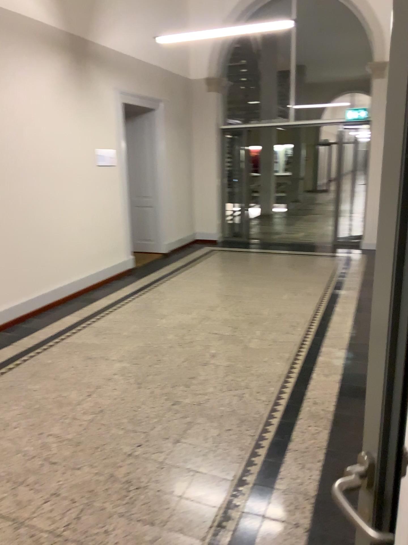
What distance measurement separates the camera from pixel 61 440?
262cm

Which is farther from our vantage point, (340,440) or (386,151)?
(340,440)

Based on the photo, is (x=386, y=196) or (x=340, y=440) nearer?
(x=386, y=196)

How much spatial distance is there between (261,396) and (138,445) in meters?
0.93

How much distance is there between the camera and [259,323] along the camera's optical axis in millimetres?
4379

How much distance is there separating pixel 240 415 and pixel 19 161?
336 centimetres

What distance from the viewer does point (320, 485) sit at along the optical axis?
2203 millimetres

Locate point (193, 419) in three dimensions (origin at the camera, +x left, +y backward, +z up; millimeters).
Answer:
(61, -2809, -954)

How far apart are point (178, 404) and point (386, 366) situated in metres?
2.42

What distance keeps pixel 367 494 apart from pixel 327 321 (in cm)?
370

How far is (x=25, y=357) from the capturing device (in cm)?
372

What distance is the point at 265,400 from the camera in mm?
3025

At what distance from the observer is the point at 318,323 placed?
14.2ft

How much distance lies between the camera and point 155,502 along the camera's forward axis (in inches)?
84.3

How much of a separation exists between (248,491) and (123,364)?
166 cm

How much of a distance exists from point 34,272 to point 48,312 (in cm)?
48

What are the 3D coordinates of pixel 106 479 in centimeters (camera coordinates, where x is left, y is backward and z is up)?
(50, -230, -108)

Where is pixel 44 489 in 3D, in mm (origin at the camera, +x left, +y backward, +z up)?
(785, -2227, -1104)

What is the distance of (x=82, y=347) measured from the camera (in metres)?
3.92

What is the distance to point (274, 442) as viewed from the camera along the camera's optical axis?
256cm
